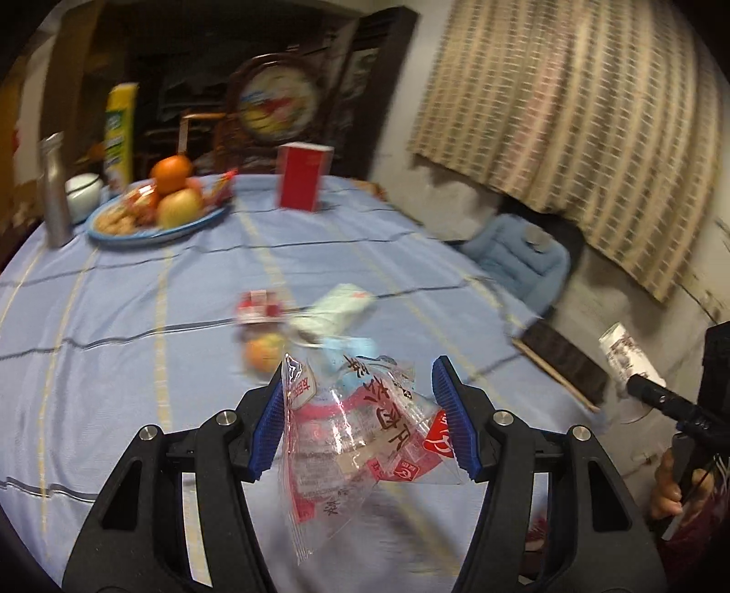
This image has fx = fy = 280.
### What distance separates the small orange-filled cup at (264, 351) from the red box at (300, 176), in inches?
16.4 inches

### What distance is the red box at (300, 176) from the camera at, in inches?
20.4 inches

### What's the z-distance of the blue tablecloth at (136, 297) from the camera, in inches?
9.8 inches

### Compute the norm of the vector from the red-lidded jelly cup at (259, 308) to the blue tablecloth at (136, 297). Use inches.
6.9 inches

